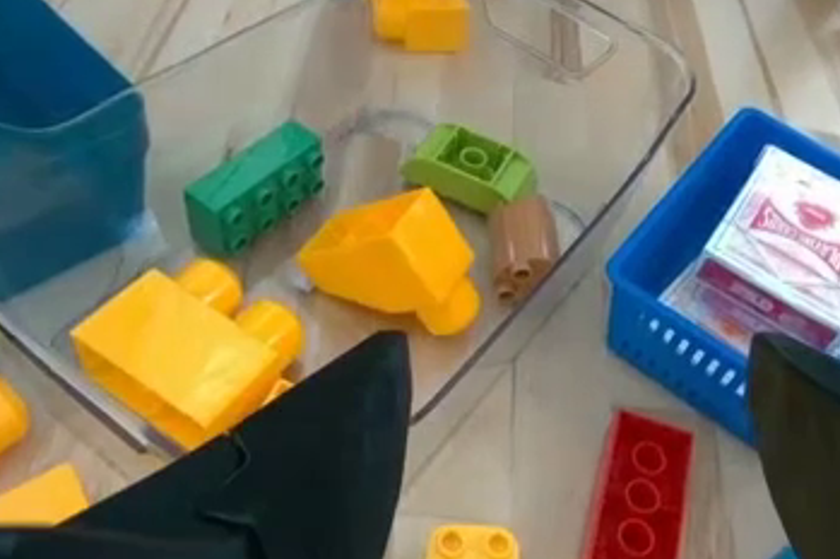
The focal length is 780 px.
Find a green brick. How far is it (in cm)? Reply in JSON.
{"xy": [253, 191], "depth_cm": 33.6}
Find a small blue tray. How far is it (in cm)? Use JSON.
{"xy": [660, 340], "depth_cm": 32.6}
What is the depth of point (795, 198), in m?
0.358
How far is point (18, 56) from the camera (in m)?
0.381
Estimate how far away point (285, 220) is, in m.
0.368
